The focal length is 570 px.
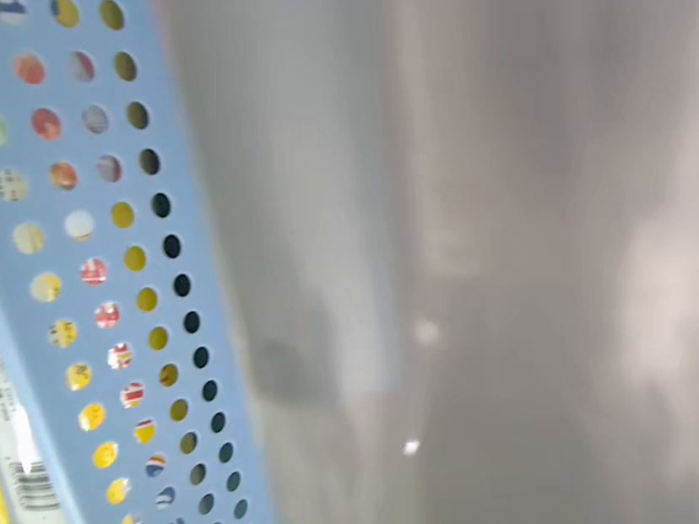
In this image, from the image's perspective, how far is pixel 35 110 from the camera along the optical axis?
18.7 cm

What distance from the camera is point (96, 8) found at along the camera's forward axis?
0.643 feet

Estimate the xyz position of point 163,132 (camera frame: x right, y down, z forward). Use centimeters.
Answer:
(-5.4, -3.6, 21.1)

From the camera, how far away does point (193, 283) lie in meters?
0.224

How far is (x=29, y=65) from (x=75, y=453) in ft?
0.338

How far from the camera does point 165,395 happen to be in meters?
0.220

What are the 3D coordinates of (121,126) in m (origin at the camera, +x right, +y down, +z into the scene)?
(-0.063, -0.035, 0.203)

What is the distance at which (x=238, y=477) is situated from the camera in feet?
0.811

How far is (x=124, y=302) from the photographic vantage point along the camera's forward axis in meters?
0.208

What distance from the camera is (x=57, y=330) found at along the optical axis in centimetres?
19.5

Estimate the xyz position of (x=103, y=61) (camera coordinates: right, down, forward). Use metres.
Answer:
(-0.065, -0.051, 0.198)

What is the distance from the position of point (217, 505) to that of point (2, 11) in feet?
0.526

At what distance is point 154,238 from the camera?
212mm

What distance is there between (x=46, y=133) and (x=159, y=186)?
0.103 ft

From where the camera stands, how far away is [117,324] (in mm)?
207
